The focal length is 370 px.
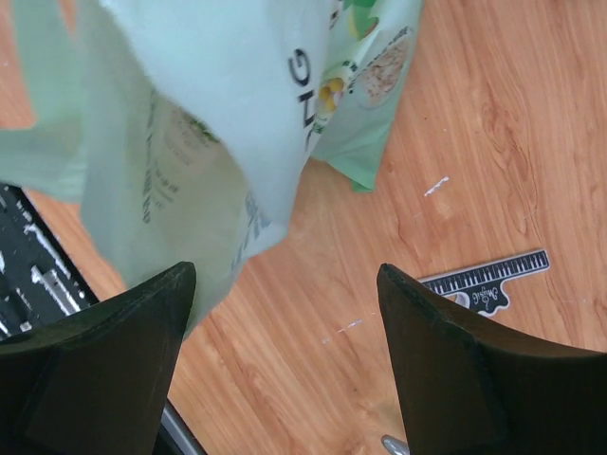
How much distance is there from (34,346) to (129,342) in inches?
1.12

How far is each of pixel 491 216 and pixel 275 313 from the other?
216 mm

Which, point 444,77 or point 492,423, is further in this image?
point 444,77

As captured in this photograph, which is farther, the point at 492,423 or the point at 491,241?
the point at 491,241

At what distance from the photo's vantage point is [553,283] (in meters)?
0.37

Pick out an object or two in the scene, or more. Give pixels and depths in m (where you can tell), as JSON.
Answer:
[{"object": "small black ruler", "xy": [488, 282], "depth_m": 0.340}, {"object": "bag", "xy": [209, 123]}]

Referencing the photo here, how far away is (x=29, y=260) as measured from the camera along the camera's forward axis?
276 mm

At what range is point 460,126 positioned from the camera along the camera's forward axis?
0.31m

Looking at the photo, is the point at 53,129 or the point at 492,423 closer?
the point at 492,423

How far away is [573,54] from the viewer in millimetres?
315

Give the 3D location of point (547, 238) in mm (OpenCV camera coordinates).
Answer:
(240, 13, 355)

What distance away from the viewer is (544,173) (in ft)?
1.11

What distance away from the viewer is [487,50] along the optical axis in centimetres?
30.1

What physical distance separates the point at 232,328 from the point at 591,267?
362 millimetres

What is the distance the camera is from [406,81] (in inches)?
11.62

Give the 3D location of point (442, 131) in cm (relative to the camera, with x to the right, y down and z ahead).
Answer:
(12.0, -7.9, 31.0)

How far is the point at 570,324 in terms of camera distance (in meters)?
0.39

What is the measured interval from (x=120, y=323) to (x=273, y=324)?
0.24m
